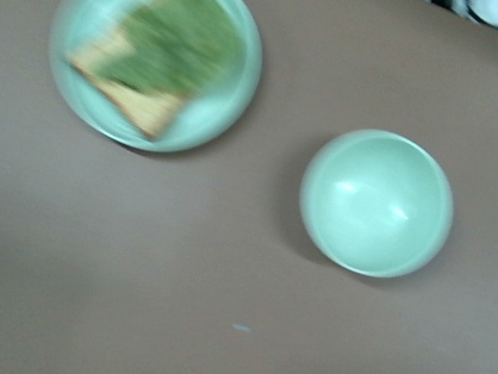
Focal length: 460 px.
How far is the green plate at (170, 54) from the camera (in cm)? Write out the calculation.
True size ~ 22.1 cm
Opposite edges: (50, 54), (261, 54)
Size in the image = 261 - 50 = 211 px
Depth = focal length * true size / size in the image = 460 * 22.1 / 211 = 48.2 cm
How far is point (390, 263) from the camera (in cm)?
45.0
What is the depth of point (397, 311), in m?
0.477
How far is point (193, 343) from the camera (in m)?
0.470
